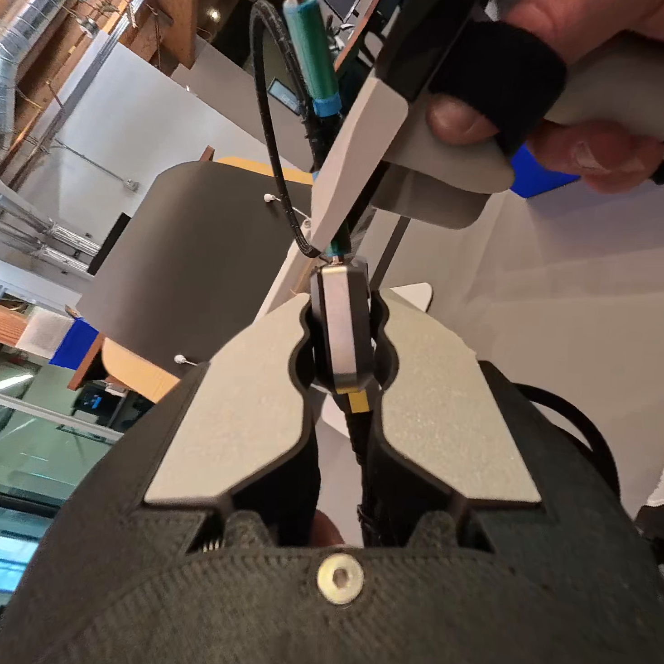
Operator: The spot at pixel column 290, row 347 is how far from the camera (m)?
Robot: Depth: 0.099 m.
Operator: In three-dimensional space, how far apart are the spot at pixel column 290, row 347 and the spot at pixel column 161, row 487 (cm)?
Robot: 4.5 cm or so.
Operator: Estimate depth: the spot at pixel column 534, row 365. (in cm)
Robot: 29.0 cm, roughly.
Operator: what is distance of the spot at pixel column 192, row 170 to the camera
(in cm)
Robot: 55.0 cm.
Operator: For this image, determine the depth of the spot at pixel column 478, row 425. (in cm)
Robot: Somewhere near 7.5 cm.
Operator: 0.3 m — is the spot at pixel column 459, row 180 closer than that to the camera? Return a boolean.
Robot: true
